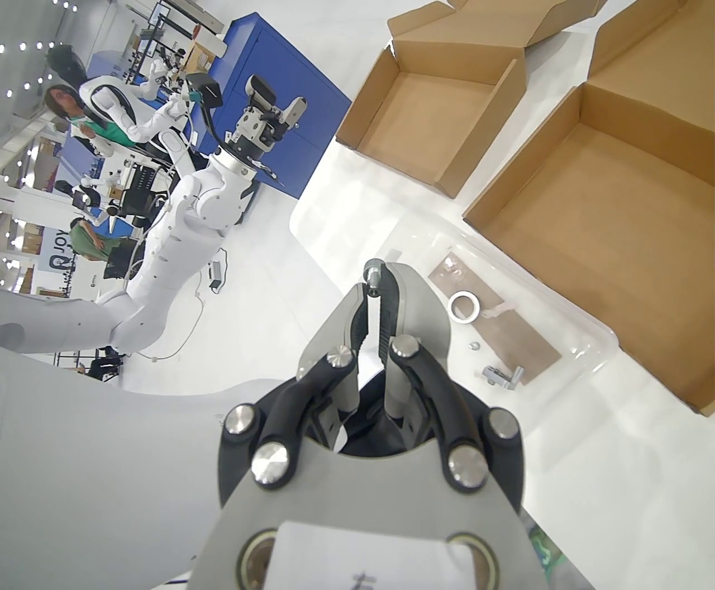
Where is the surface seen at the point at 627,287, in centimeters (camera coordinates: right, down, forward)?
(30.3, 0.7, 30.3)

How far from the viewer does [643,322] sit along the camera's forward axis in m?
0.29

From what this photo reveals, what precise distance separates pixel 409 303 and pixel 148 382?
3990 millimetres

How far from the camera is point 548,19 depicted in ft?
1.14

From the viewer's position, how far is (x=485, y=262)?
0.41 meters

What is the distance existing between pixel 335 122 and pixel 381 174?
4.079 feet

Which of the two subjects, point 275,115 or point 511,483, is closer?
point 511,483

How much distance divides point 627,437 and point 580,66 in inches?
19.92

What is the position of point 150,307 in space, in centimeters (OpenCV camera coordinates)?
(-44.8, 5.3, 53.1)

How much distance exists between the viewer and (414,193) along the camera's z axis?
0.52m

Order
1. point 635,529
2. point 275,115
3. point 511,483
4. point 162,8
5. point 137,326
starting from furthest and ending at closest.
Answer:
1. point 162,8
2. point 137,326
3. point 275,115
4. point 635,529
5. point 511,483

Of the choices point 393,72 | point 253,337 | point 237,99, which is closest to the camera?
point 393,72

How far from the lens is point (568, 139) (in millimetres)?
367

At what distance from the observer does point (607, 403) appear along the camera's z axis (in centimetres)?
29.9

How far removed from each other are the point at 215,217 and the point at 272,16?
4.29 metres

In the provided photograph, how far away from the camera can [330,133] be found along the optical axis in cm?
160.2

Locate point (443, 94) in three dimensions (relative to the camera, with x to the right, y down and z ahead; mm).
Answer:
(150, -366, 517)

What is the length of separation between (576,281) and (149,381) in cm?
396.8

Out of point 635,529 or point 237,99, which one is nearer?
point 635,529

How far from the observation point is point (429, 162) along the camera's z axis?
0.51 meters

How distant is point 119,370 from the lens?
144.12 inches

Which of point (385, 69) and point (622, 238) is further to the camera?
point (385, 69)

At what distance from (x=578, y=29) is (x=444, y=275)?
0.44m
